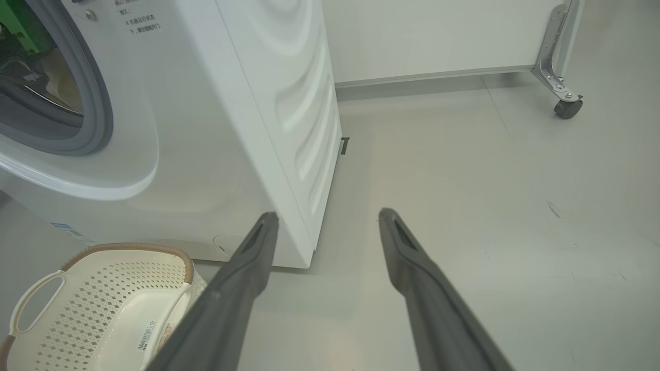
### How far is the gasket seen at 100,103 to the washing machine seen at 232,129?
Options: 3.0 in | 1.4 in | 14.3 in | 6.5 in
6.5 in

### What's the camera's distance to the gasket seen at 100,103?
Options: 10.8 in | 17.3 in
10.8 in

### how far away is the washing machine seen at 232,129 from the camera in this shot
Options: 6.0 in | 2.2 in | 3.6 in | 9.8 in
9.8 in

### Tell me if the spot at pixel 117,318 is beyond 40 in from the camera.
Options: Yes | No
No

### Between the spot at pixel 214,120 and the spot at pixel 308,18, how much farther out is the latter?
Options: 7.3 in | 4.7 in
7.3 in

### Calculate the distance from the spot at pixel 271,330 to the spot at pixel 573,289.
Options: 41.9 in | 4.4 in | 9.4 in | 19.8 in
19.8 in

